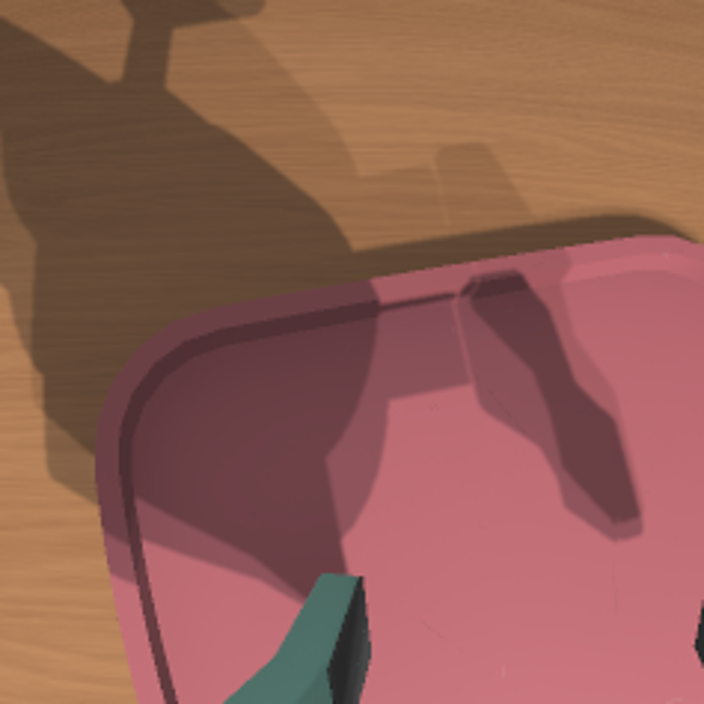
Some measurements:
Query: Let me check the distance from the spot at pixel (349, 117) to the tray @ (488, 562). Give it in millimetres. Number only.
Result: 153
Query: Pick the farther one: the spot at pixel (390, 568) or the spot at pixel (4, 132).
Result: spot at pixel (4, 132)
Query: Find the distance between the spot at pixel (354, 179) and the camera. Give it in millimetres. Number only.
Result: 200
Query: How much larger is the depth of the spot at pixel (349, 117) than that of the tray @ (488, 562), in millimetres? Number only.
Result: 61
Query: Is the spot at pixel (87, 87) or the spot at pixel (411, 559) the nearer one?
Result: spot at pixel (411, 559)
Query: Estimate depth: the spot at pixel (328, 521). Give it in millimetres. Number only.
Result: 155
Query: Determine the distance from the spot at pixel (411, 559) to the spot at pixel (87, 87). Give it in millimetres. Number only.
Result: 203
